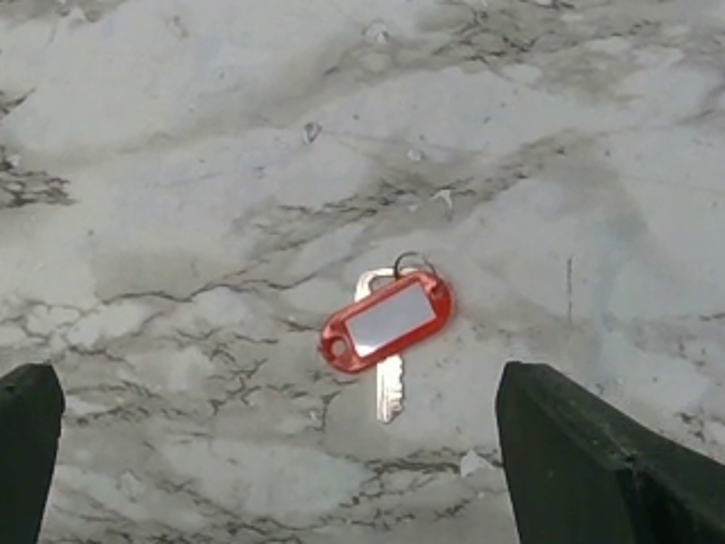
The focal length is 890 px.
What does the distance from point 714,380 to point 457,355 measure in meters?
0.08

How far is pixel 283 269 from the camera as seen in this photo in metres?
0.32

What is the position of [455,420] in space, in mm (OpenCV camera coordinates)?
(30, 49, 293)

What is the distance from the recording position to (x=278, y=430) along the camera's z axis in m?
0.31

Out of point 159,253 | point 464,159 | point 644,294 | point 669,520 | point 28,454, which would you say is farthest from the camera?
point 159,253

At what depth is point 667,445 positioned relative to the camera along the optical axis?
107mm

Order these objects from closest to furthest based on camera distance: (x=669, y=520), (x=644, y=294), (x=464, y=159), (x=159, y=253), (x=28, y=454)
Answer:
(x=669, y=520) → (x=28, y=454) → (x=644, y=294) → (x=464, y=159) → (x=159, y=253)

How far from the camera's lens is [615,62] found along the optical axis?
1.013 feet

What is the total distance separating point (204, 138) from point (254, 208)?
3.8cm

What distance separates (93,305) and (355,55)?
139 millimetres

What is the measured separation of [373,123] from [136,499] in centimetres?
16.1

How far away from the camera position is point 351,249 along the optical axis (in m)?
0.32

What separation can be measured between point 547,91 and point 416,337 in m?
0.10

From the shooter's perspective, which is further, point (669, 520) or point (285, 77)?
point (285, 77)

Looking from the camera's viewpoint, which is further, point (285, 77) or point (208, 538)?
point (285, 77)

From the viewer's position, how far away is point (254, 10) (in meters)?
0.35

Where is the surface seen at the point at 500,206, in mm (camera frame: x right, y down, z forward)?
(47, -22, 307)

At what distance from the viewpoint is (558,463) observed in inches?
4.66

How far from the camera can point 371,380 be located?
11.96 inches

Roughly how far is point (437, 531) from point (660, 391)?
3.25 inches

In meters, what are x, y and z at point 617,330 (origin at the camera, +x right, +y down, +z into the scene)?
(0.081, 0.019, 0.287)

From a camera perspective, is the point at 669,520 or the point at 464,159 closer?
the point at 669,520

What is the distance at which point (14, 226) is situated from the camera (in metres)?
0.36
